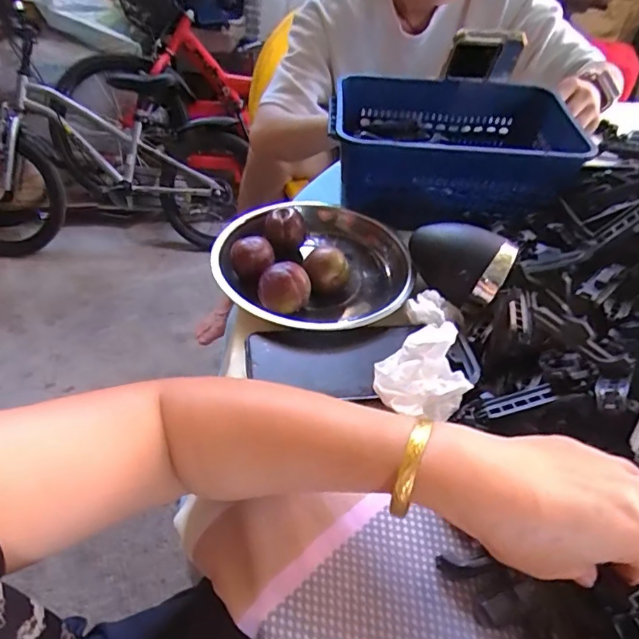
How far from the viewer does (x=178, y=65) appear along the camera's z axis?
206.5 centimetres

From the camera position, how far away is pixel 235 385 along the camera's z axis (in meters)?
0.316

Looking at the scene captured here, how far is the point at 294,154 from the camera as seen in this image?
0.979 m

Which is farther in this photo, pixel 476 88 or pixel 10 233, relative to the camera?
pixel 10 233

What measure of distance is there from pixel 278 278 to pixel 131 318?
116.8 cm

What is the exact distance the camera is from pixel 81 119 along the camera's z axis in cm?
162.1

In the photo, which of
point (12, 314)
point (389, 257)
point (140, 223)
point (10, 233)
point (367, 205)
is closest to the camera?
point (389, 257)

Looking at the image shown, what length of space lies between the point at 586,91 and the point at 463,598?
700 millimetres

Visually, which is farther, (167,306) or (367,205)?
(167,306)

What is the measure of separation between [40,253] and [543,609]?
1748mm

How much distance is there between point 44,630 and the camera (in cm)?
22.2

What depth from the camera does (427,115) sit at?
2.162 ft

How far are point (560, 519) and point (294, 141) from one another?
84.7 cm

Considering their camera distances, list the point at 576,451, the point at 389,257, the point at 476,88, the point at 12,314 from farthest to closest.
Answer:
the point at 12,314 → the point at 476,88 → the point at 389,257 → the point at 576,451

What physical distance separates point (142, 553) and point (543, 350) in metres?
0.929

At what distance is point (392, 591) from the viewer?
0.941 ft

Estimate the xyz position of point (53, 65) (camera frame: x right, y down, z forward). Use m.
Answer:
(-0.836, -0.788, 1.601)

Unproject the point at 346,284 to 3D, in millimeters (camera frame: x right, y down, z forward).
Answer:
(24, -31, 480)

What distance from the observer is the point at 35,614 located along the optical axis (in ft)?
0.710

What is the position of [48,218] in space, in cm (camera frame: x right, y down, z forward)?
(-91.9, -33.4, 166.6)

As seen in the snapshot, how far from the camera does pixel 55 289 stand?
1.518 meters

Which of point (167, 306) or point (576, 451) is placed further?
point (167, 306)

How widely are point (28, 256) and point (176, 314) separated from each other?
53.4 cm
